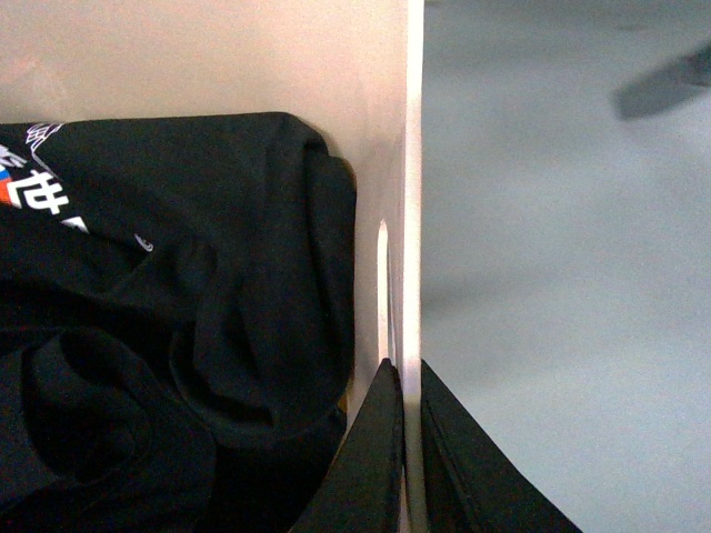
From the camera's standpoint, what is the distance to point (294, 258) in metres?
0.200

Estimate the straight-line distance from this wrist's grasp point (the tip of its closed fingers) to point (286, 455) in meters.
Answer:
0.151

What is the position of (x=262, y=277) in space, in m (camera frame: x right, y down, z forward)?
(-0.042, 0.002, 0.199)

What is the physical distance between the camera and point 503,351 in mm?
369

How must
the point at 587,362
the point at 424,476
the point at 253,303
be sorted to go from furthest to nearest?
the point at 587,362
the point at 253,303
the point at 424,476

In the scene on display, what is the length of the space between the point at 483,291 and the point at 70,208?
0.302 m

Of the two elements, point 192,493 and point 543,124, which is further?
point 543,124

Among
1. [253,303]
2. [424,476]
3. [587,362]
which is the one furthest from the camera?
[587,362]

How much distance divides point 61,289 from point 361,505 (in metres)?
0.239

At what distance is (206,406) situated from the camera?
209mm

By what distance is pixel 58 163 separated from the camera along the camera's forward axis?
23.4 cm

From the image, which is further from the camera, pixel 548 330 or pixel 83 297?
pixel 548 330

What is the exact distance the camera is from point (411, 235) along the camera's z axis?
0.086 metres

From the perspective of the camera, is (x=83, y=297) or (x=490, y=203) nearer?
(x=83, y=297)

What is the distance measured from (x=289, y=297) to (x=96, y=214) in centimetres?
13.3

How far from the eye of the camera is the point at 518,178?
38.8 cm

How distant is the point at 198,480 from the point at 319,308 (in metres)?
0.113

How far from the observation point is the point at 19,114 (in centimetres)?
25.0

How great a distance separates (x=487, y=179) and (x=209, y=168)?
0.252 meters

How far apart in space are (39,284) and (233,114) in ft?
0.463

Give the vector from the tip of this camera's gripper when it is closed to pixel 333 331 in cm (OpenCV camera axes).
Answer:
(-1.8, 0.5, 10.4)

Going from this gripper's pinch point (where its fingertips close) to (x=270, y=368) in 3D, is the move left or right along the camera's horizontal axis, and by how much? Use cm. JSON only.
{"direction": "left", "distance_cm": 4.6}

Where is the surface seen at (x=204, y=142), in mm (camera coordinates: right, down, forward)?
(-76, -65, 223)

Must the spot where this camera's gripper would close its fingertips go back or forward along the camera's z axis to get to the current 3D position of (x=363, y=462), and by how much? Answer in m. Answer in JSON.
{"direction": "back", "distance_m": 0.031}

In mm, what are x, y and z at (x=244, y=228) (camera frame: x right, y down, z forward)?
(-54, -21, 216)

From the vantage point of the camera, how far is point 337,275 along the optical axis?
0.673 ft

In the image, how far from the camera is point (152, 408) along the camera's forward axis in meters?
0.226
